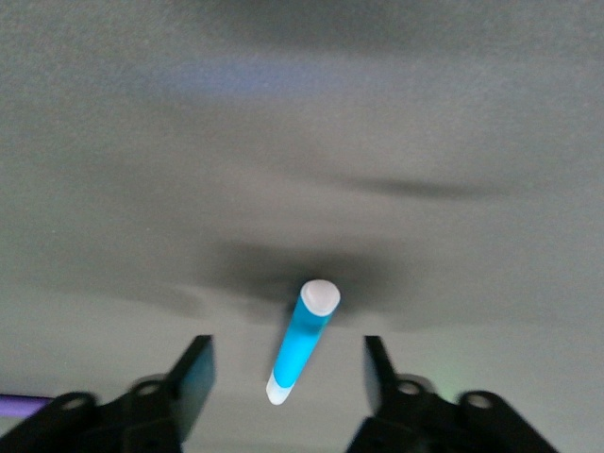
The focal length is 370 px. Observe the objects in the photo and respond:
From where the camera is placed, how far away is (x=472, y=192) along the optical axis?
0.103 metres

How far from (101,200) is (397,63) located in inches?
3.81

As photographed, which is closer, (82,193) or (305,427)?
(82,193)

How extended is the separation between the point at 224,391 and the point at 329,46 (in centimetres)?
24.5

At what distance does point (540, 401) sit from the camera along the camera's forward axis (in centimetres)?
23.0

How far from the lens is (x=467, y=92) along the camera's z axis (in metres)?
0.081

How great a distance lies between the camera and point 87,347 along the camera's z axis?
0.215 m

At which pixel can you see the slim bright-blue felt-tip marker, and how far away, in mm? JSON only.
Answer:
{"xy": [302, 340], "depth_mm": 154}

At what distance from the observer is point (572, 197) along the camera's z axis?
0.101 m

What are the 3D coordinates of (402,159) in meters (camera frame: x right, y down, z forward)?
(0.026, -0.018, 0.096)

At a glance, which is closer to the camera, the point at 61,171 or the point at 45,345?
the point at 61,171

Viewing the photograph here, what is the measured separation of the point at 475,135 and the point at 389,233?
4.1cm

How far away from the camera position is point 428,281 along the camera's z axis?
138 mm

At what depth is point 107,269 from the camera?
147 millimetres

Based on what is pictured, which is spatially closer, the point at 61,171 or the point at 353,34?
the point at 353,34

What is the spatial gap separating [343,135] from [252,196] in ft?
0.112

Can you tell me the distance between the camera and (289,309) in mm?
161

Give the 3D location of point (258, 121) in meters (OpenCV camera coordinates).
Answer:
(-0.011, -0.026, 0.090)
